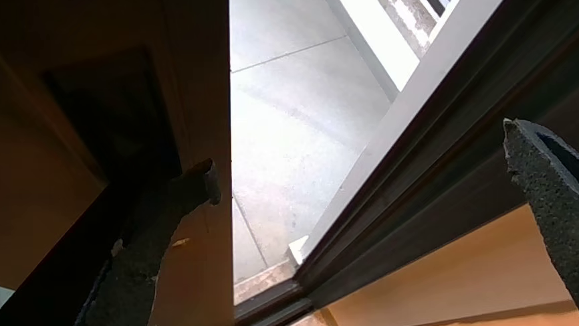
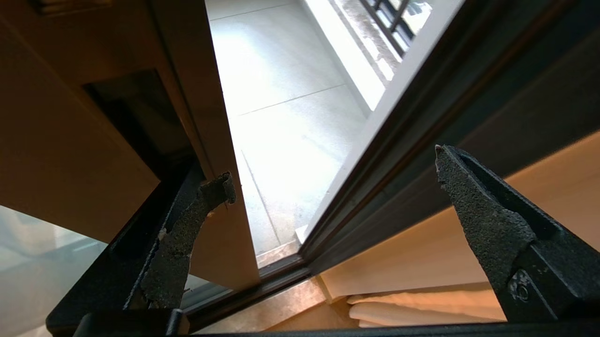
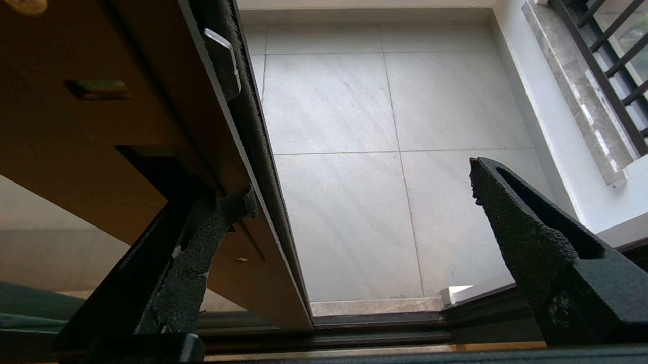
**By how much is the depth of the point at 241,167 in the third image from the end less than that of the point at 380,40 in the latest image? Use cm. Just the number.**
41.0

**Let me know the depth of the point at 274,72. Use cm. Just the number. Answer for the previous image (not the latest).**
151.7

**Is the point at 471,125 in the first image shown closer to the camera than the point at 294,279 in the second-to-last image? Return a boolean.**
True

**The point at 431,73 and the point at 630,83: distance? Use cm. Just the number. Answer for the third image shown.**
76.5

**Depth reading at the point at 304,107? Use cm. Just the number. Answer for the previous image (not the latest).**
146.7

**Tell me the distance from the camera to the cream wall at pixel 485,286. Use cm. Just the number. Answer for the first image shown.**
46.3

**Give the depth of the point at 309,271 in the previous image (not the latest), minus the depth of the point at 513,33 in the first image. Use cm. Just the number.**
87.8

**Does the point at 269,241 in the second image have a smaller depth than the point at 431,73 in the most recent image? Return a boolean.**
True

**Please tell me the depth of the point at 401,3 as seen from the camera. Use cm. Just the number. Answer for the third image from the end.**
124.0

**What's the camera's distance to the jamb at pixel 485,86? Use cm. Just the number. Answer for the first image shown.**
30.6

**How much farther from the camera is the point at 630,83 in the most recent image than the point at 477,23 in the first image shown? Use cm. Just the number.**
85.7

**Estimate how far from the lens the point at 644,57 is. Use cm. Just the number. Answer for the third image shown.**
109.8

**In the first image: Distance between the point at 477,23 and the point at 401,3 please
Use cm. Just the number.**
104.3

